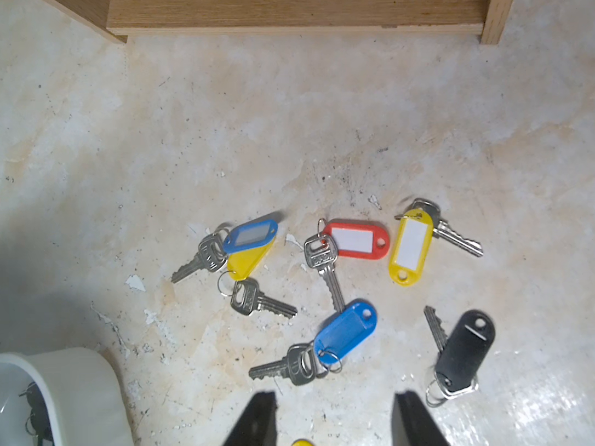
For alignment with the yellow-tagged key at (418, 226), what lateral step should the arm take? Right 6.5 centimetres
For alignment with the red-tagged key at (363, 241), what lateral step should the arm take? Right 3.0 centimetres
How far forward until the jaws are level with the red-tagged key at (363, 241)? 15.6 centimetres
Along the line the hand is pointing, how far ahead of the fingertips does the yellow-tagged key at (418, 226) lie? 15.2 centimetres
